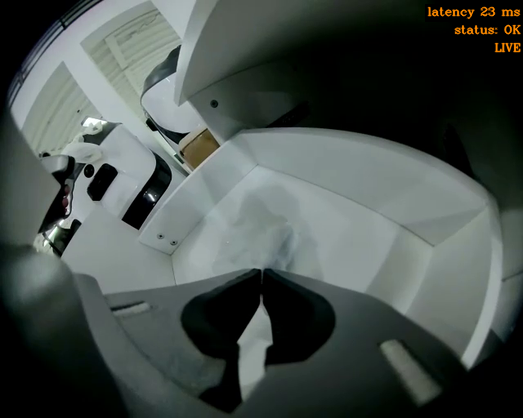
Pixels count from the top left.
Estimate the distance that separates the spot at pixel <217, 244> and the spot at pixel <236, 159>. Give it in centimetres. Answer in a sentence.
The segment joining the spot at pixel <217, 244> and the spot at pixel <236, 159> has a length of 16.8 cm.

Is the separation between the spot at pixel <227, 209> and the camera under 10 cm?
no

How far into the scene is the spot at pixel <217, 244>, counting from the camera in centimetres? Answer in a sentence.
The distance from the camera to the spot at pixel <217, 244> is 19.8 cm.

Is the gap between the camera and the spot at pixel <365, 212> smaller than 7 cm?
no

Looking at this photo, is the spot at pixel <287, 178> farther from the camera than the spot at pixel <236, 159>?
no

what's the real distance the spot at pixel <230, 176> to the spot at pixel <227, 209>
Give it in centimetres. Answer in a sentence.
The straight-line distance between the spot at pixel <230, 176> and the spot at pixel <227, 209> is 7.0 cm.

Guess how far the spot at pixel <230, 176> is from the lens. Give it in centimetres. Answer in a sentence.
The camera sees the spot at pixel <230, 176> at a depth of 24.8 cm.

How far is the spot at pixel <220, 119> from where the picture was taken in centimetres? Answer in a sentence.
The spot at pixel <220, 119> is at a depth of 20.6 cm.

